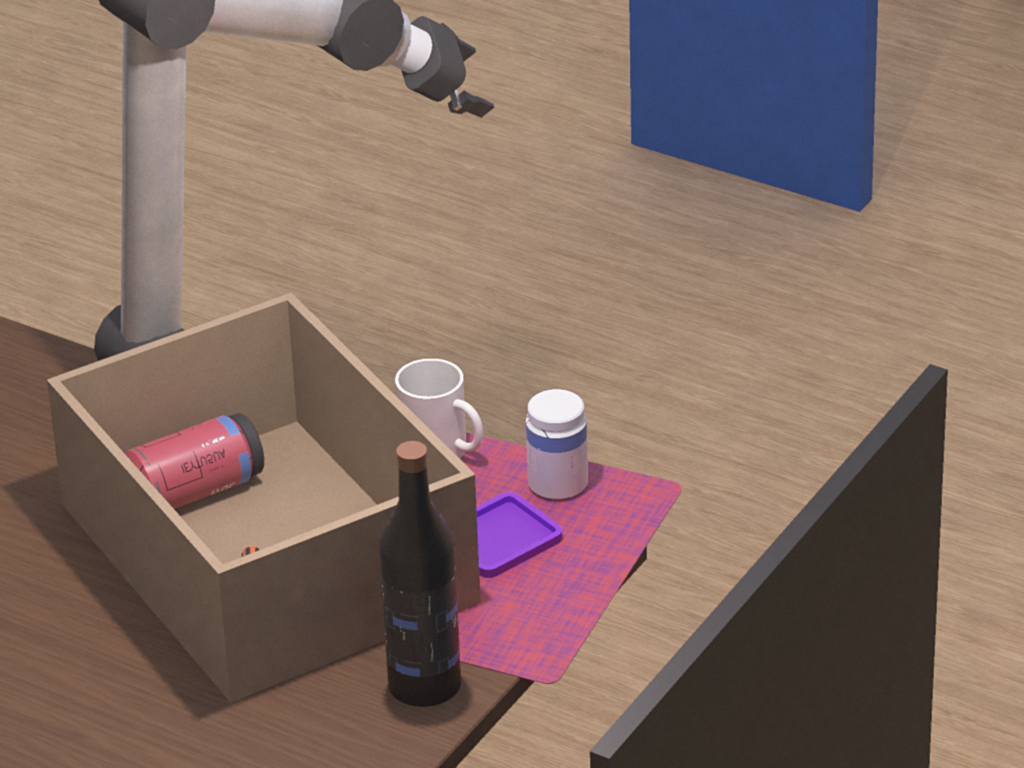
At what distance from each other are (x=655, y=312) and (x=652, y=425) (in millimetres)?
291

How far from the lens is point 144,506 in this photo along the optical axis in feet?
12.956

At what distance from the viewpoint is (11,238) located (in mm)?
6035

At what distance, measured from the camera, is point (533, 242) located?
5.981 meters

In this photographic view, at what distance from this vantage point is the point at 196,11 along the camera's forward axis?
4000 millimetres

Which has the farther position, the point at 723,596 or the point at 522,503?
the point at 723,596

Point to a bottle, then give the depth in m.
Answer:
(419,590), 3.813 m

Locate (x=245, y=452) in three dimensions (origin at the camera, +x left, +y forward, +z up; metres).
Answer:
(0.292, 4.164, -0.075)

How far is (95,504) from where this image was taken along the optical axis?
161.08 inches

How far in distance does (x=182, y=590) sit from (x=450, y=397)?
422mm

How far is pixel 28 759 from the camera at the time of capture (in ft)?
12.644

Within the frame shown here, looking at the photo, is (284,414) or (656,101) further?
(656,101)

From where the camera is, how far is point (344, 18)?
4.166 m

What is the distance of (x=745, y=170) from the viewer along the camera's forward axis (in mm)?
6100

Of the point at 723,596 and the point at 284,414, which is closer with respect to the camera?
the point at 284,414

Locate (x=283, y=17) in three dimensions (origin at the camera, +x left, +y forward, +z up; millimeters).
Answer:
(247, 4112, 397)

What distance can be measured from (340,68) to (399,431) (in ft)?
8.064

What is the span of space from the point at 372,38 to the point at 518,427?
4.804 feet
